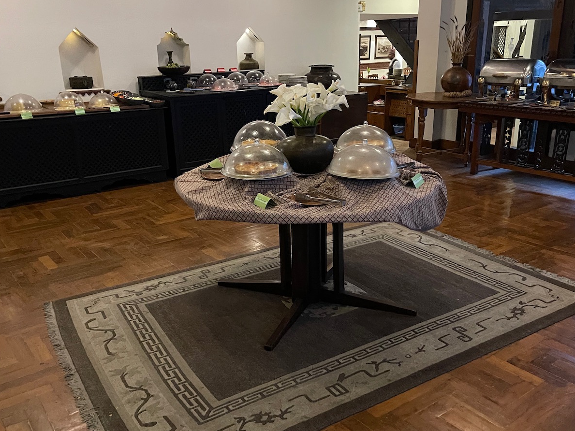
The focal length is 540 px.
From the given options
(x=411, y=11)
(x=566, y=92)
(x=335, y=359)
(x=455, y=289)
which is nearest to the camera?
(x=335, y=359)

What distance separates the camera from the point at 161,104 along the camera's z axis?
5356 mm

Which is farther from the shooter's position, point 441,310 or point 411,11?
point 411,11

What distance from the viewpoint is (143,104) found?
529 centimetres

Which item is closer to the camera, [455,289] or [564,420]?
[564,420]

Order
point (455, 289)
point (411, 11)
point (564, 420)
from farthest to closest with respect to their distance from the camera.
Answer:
point (411, 11) > point (455, 289) > point (564, 420)

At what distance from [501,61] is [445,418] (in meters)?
4.33

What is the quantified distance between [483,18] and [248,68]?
2736 millimetres

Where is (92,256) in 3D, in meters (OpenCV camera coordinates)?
(-1.30, 0.27, 3.60)

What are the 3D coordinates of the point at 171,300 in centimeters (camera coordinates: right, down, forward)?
(-63, 47, 293)

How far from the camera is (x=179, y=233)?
400cm

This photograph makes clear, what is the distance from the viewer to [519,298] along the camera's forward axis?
9.49 feet

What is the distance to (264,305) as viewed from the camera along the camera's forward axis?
2853 millimetres

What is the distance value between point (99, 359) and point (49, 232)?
1.99 m

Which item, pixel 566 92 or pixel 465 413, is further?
pixel 566 92

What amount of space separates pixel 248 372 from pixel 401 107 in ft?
19.1

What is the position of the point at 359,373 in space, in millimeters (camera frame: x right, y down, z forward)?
(304, 670, 2275)

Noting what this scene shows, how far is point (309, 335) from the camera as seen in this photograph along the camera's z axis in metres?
2.56

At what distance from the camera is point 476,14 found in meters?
5.98

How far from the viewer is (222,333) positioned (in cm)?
259

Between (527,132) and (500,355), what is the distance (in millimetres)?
3598

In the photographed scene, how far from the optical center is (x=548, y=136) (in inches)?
210

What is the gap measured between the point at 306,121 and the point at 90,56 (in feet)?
13.6
